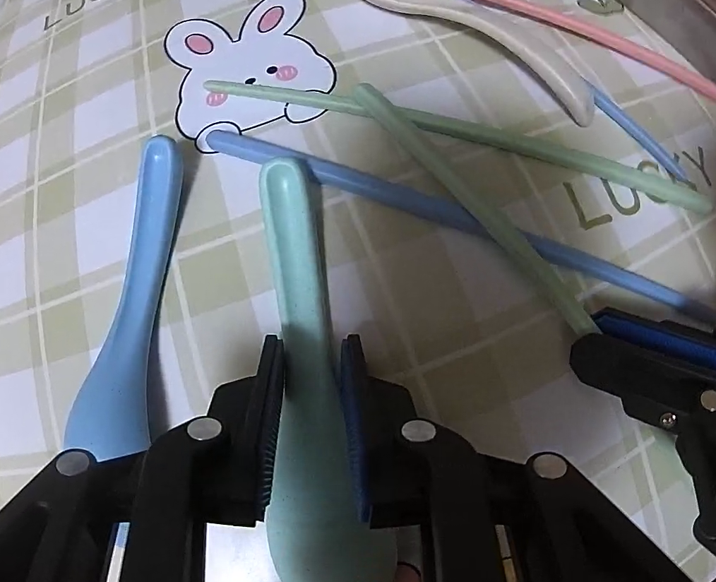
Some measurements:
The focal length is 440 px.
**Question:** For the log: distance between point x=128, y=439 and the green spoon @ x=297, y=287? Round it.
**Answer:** Taking depth into account, point x=128, y=439 and the green spoon @ x=297, y=287 are 7 centimetres apart.

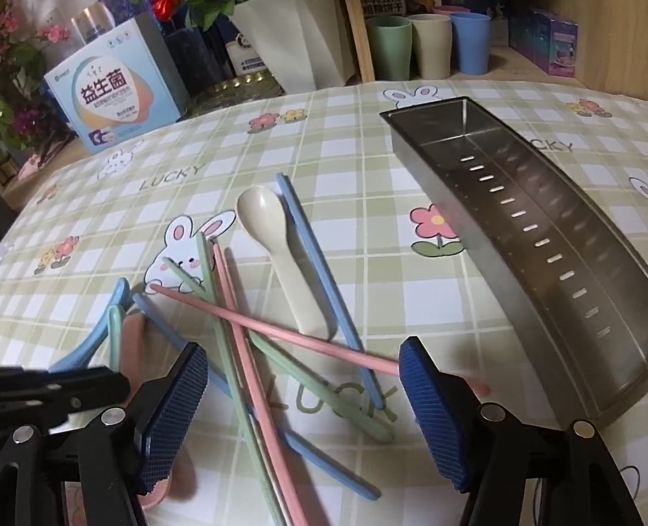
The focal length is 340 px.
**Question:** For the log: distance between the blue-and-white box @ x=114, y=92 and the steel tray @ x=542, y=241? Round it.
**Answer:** Taking depth into account, the blue-and-white box @ x=114, y=92 and the steel tray @ x=542, y=241 are 72 centimetres apart.

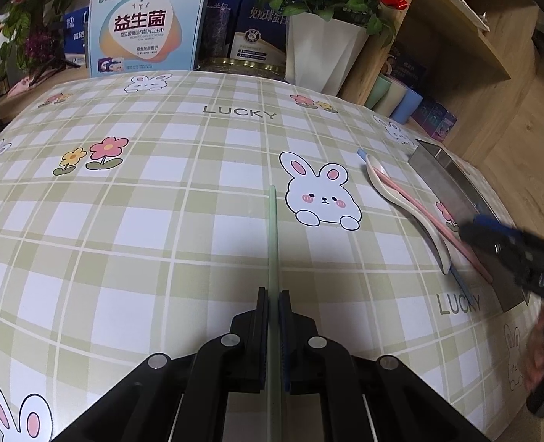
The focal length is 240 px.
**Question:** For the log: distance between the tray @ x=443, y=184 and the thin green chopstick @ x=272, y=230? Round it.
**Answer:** Taking depth into account, the tray @ x=443, y=184 and the thin green chopstick @ x=272, y=230 are 26 centimetres apart.

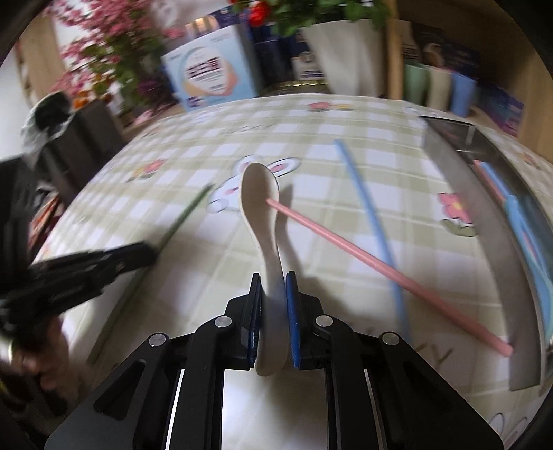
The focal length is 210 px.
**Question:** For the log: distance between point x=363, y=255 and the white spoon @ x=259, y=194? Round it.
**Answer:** Taking depth into account, point x=363, y=255 and the white spoon @ x=259, y=194 are 9 centimetres apart.

